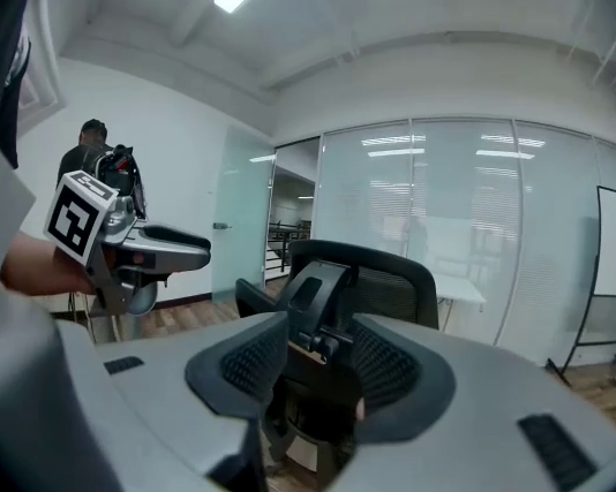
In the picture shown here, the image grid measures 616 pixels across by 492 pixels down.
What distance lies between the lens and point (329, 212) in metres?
1.950

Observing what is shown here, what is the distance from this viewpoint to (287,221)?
299.1 centimetres

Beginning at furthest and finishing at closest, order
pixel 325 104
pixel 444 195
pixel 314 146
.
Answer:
pixel 314 146 → pixel 325 104 → pixel 444 195

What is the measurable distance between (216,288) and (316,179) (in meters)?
1.947

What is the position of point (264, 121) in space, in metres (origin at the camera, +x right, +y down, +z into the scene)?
(-0.683, -1.890, 2.251)

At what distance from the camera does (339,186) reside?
72.65 inches

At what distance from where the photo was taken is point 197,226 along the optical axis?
1.906 meters

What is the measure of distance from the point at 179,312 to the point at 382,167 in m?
2.758

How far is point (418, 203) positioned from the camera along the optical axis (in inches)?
54.68

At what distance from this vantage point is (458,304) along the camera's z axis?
1.231 metres

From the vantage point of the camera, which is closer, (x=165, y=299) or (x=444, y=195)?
(x=444, y=195)

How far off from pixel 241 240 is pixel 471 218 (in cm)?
262.5

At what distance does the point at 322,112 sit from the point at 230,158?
4.413 ft

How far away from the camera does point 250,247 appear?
2484mm

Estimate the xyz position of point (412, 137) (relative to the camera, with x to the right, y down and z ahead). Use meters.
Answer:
(1.008, -1.039, 1.332)

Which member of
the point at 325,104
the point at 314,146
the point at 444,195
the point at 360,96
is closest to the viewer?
the point at 444,195

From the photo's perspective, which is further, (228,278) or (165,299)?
(228,278)

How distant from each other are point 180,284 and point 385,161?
2.701 metres

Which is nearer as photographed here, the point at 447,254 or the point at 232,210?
the point at 447,254

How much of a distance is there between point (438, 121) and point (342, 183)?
119.0 cm

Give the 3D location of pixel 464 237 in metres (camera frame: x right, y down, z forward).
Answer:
(1.333, -0.046, 1.174)

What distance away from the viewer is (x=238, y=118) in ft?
6.431

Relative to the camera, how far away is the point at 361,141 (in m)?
1.640
